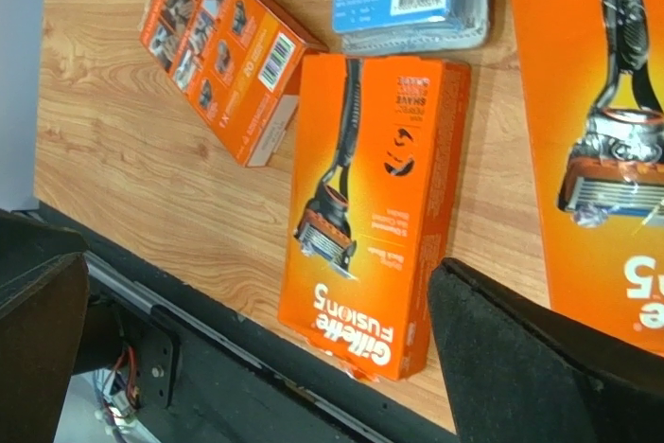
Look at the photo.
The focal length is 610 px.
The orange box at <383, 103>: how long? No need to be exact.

roughly 18 cm

